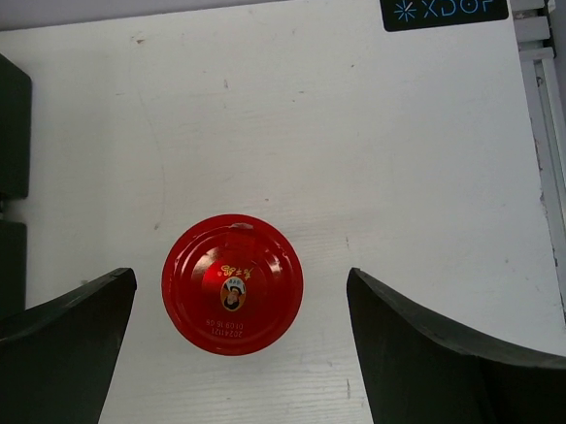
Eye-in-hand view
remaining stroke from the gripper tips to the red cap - 0.6in
